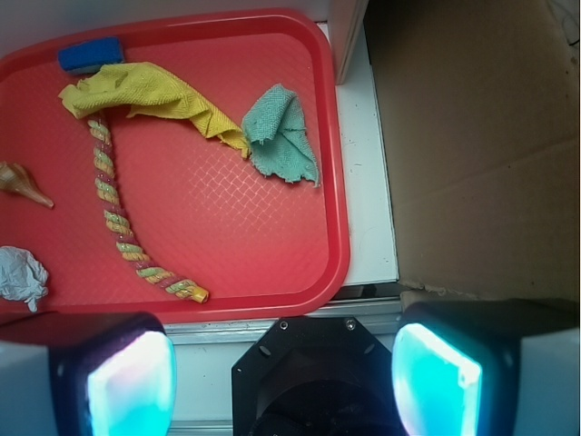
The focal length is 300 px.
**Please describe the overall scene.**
A red tray with a textured surface holds a yellow cloth, a teal cloth, a twisted rope-like object, a blue item, a shell and a crumpled whitish item. Brown cardboard stands to the right of the tray. Dark gripper parts with glowing, bluish-white pads are visible along the bottom edge.

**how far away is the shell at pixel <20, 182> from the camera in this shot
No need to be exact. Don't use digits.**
twenty-six centimetres

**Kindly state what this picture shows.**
The picture shows a close view from above a gripper of a red tray holding several small items, with brown cardboard beside it.

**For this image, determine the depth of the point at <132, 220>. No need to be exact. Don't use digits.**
twenty-seven centimetres

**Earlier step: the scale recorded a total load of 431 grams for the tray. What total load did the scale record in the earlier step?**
431 grams

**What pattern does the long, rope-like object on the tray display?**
It displays a twisted, spiralling pattern of alternating yellowish and reddish-pink bands.

